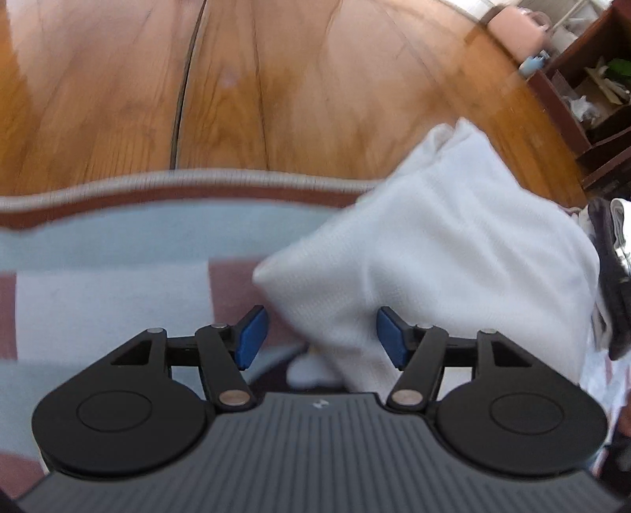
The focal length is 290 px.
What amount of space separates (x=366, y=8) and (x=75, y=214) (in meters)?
0.586

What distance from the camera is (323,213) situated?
0.191 m

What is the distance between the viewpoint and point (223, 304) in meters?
0.149

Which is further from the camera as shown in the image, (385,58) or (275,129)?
(385,58)

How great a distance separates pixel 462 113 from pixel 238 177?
0.352 metres

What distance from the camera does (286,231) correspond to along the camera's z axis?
0.177 metres

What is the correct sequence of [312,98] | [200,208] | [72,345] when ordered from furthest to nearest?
[312,98] → [200,208] → [72,345]

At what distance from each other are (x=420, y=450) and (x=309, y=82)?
284 mm

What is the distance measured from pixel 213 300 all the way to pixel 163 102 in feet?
0.513

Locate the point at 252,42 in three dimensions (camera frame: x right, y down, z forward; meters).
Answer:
(-0.069, -0.222, 0.241)

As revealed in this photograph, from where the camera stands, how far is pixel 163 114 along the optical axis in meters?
0.175

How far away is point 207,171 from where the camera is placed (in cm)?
17.2

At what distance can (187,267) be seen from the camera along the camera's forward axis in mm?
147

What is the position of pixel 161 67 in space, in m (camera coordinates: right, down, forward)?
(-0.138, -0.165, 0.190)

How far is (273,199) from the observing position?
0.182 metres

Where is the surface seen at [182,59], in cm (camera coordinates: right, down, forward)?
(-12.4, -17.9, 20.1)

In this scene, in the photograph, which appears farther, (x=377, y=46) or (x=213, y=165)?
(x=377, y=46)

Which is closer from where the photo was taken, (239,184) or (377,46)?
(239,184)

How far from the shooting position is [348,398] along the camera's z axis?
0.062 metres

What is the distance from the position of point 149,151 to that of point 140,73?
3.88 inches

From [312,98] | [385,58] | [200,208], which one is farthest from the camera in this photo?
[385,58]

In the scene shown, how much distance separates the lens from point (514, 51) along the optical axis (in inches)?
31.56

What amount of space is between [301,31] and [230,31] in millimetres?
92
